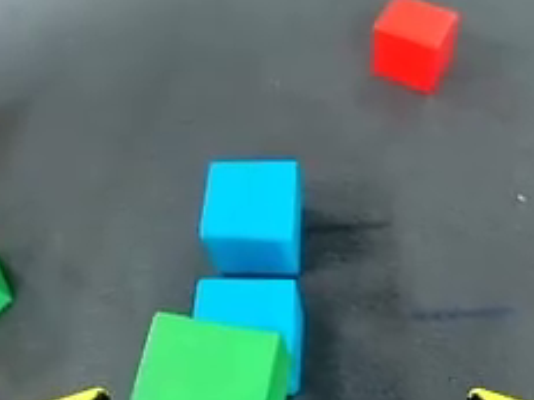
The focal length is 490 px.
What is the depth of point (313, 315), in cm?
16.8
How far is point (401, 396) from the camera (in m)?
0.152
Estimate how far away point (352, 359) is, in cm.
16.0
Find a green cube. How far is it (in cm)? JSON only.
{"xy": [211, 380], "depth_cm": 10.1}
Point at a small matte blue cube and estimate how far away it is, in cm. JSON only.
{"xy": [253, 197], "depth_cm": 15.8}
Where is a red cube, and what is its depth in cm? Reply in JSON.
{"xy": [412, 33], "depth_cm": 19.5}
